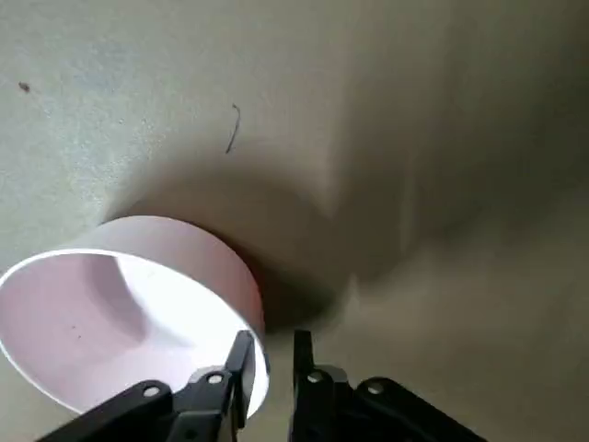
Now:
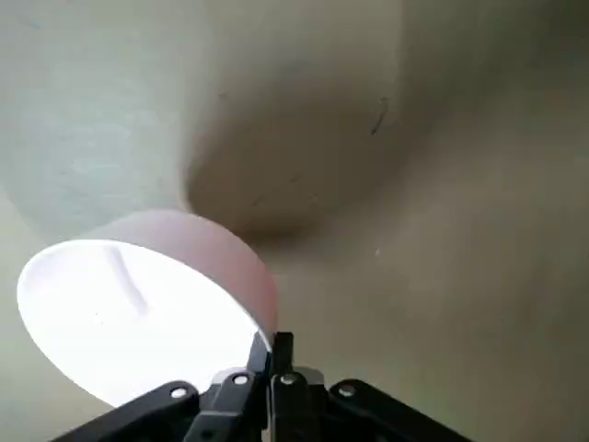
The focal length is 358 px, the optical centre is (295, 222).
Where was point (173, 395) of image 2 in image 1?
on the gripper
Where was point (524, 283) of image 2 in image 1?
[448, 359]
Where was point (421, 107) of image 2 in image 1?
[284, 121]
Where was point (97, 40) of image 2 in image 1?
out of view
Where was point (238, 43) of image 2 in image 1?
[24, 12]
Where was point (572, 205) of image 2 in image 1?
[504, 270]
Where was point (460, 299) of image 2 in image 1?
[369, 370]
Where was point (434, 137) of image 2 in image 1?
[308, 164]
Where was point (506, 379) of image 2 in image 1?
out of view
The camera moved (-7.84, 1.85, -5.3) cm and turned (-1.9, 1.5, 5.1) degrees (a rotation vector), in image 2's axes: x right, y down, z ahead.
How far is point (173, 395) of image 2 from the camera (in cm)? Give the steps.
Same point in image 1: it moves with the camera, so can't triangulate
Estimated depth ≈ 10.0 cm
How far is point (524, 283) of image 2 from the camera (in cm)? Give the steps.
Same point in image 1: (448, 359)
Lens distortion: small
Corrected for the turn = (448, 359) rotated by (1.9, -1.5, -5.1) degrees = (446, 331)
Disparity in x = 446 − 524 = -78 px
Pixels from centre = 446 − 295 = 151 px
Depth = (focal length × move right − pixels from centre × move ahead) / disparity = (358 × (-7.84) − 151 × (-5.3)) / (-78) = (-2806.72 − (-800.3)) / (-78) = -2006.42 / (-78) = 25.7 cm
